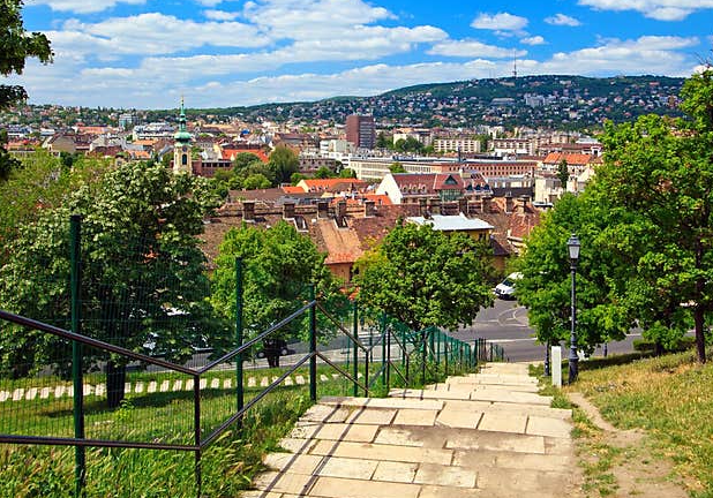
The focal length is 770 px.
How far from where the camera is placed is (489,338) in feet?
153

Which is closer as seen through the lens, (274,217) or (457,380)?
(457,380)

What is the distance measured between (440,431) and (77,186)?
34.2m

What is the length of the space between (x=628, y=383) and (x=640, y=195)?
14.3ft

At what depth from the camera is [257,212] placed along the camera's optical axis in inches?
3102

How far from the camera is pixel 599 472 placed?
659 centimetres

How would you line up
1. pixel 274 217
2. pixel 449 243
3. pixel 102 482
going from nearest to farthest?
1. pixel 102 482
2. pixel 449 243
3. pixel 274 217

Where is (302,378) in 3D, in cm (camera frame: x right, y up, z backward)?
(-97, -237, -1419)

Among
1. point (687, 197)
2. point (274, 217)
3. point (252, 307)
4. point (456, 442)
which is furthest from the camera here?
point (274, 217)

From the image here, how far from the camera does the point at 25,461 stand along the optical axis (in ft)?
18.0

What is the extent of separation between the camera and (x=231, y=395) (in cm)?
824

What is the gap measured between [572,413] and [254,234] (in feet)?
100

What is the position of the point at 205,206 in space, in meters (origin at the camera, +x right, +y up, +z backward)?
(-4.23, 1.19, -21.90)

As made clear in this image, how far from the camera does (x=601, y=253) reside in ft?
80.5

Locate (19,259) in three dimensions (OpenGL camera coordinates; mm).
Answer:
(-2526, -80, -5907)

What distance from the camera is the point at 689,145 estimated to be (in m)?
15.8

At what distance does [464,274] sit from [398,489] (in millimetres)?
30413

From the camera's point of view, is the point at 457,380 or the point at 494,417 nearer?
the point at 494,417

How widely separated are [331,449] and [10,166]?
29.2 feet

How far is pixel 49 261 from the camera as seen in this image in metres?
6.94

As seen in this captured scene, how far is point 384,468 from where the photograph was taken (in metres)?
6.57

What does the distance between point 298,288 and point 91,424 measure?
2781 centimetres

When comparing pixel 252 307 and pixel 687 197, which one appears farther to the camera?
pixel 252 307
